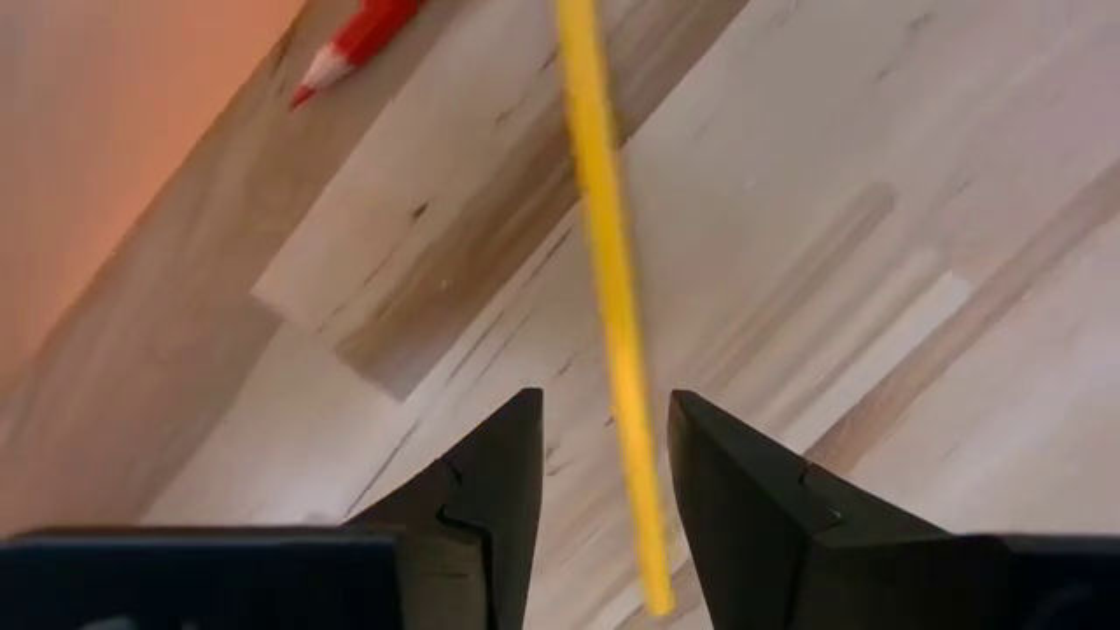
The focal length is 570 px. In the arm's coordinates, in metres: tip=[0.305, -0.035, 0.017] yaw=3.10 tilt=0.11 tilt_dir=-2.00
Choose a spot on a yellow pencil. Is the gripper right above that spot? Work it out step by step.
Yellow pencil: pixel (602, 263)
Spot straight below the gripper: (601, 368)
Offset right in the picture ≈ -0.001 m
Offset up in the picture ≈ 0.026 m
Picture right, in the arm's axes = (cos(yaw), sin(yaw)) = (cos(3.10), sin(3.10)) = (-0.999, 0.042)
Picture up, in the arm's axes = (-sin(yaw), cos(yaw)) = (-0.042, -0.999)
Move = offset right × picture right + offset up × picture up = -0.001 × (-0.999, 0.042) + 0.026 × (-0.042, -0.999) = (0.000, -0.026) m
New position = tip + move = (0.305, -0.035) + (0.000, -0.026) = (0.305, -0.061) m
Length of the move = √(0.000² + (-0.026)²) = 0.026 m
Lined up (within 0.02 m)? 0.026 ≥ 0.02, so no
